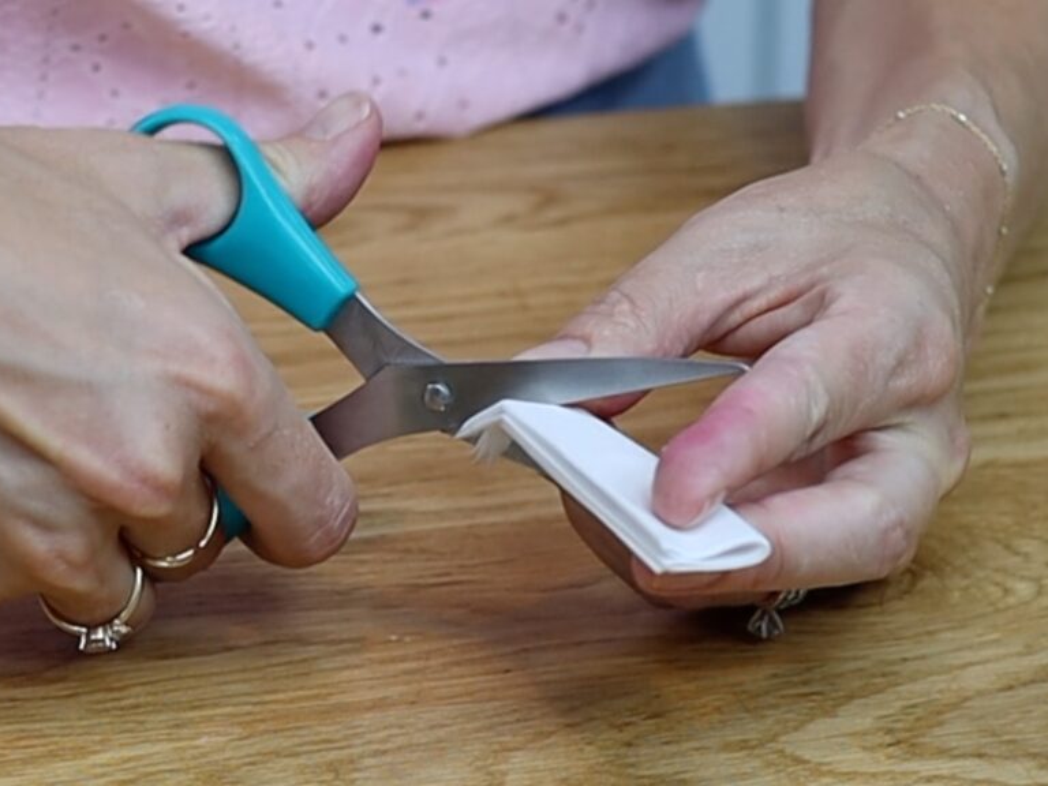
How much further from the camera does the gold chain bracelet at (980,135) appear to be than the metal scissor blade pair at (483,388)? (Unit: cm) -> about 11.8 centimetres
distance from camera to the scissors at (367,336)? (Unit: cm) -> about 71.6 centimetres
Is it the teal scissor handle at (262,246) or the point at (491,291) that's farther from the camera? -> the point at (491,291)
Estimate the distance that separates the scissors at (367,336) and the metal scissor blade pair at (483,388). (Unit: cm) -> about 4.0 centimetres
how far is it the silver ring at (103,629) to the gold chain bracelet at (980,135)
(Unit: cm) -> about 29.2 centimetres
